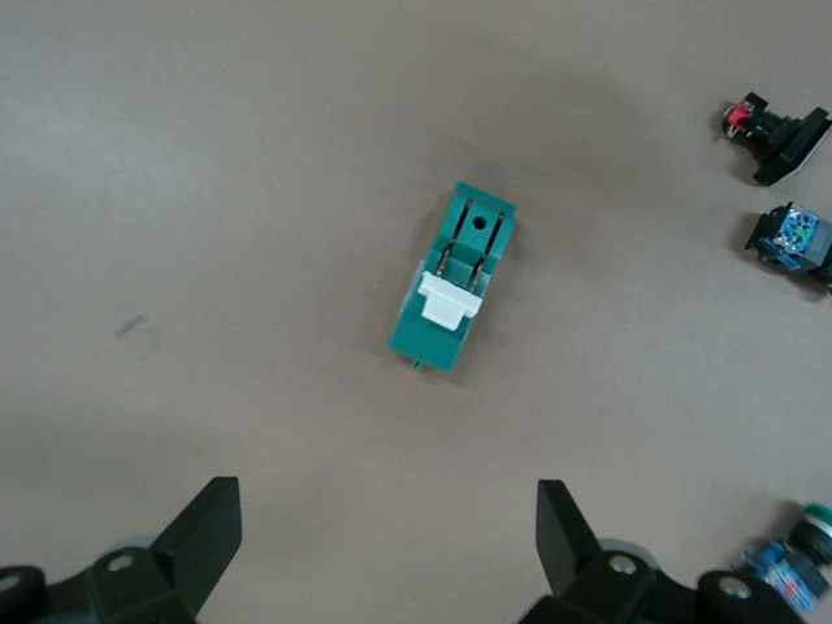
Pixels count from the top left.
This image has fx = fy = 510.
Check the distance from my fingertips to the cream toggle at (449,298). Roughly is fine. 16 cm away.
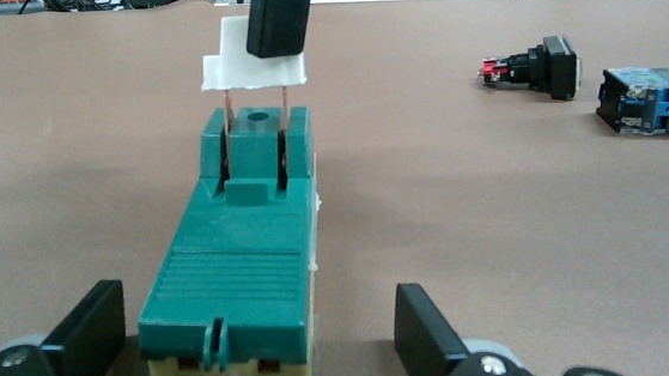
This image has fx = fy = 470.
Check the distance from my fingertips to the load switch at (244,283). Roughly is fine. 4 cm away.
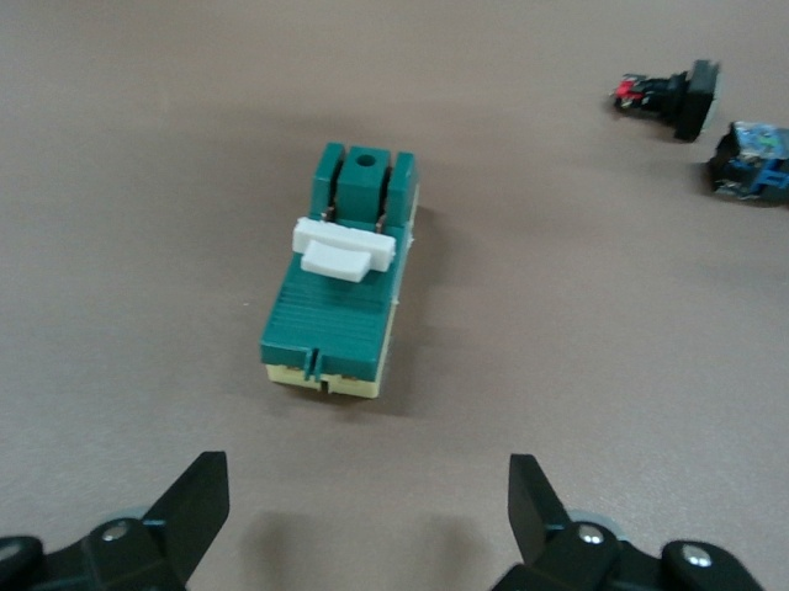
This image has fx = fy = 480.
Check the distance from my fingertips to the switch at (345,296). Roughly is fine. 7 cm away.
